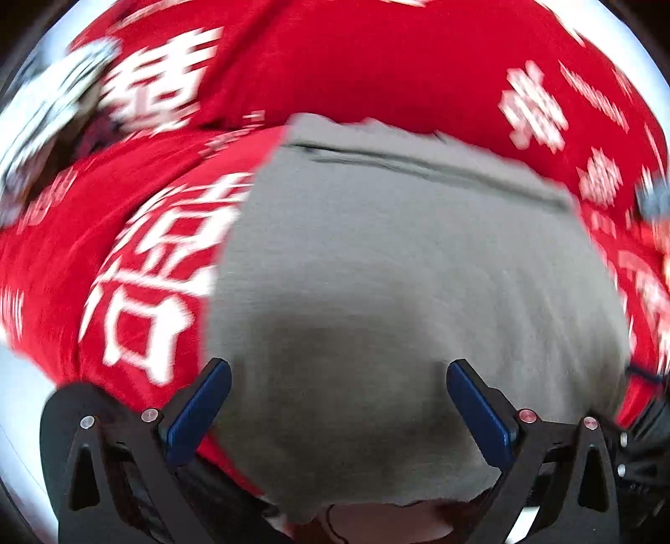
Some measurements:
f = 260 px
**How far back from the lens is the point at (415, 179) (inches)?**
9.0in

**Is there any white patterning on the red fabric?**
Yes, the red fabric has white designs printed on it.

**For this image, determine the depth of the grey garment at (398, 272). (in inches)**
6.0in

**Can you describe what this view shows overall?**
A piece of plain fabric lies spread over red cushions or padded cloth printed with white designs. Dark gripper fingers with blue pads reach in from the bottom, and more bundled cloth sits at the upper left. The view is curved and stretched toward its edges.

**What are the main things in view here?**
Grey cloth, red patterned cushions, bundled pale cloth, black gripper fingers with blue pads

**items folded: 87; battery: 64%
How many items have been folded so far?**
87 items

